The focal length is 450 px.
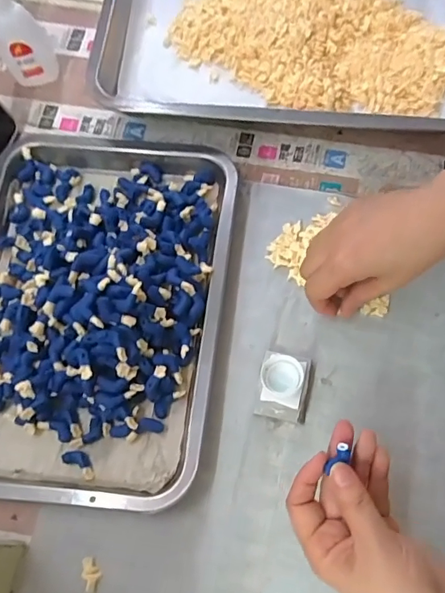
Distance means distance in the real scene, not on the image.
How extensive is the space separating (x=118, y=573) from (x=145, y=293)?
20.4 centimetres

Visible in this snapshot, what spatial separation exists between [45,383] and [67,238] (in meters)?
0.118

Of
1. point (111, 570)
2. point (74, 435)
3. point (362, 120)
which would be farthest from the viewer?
point (362, 120)

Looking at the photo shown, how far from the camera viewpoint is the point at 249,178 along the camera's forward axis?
1.444ft

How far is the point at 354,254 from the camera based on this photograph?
0.314m

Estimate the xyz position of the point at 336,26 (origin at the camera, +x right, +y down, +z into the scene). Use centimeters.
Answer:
(11.4, -25.0, 48.4)

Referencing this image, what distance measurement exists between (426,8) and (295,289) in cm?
33.2

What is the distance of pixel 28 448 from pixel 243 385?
0.562 ft

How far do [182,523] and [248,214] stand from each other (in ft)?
0.875

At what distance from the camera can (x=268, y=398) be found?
333 mm

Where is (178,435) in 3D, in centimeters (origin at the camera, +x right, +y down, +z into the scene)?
(-3.3, 10.9, 34.1)

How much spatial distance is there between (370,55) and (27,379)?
42.0 centimetres

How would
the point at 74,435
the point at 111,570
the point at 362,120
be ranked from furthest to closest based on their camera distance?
the point at 362,120
the point at 74,435
the point at 111,570

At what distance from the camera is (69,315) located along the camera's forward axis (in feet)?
1.160

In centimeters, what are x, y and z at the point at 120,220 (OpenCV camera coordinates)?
(-8.1, -5.7, 41.4)

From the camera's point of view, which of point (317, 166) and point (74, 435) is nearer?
point (74, 435)

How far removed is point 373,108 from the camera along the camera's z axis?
1.479 feet

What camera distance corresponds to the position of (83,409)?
35.7 centimetres

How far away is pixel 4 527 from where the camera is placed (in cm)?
32.7

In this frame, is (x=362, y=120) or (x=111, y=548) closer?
(x=111, y=548)

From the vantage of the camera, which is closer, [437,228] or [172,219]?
[437,228]

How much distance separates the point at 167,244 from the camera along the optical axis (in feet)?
1.280

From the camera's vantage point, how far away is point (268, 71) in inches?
18.57
